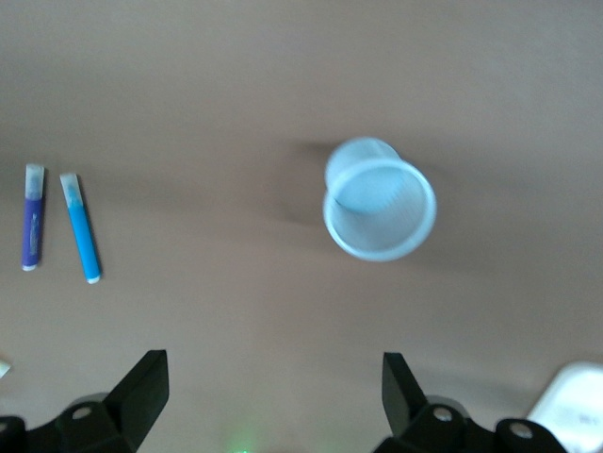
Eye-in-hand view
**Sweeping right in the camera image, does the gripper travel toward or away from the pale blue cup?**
toward

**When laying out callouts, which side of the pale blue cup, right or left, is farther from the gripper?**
right

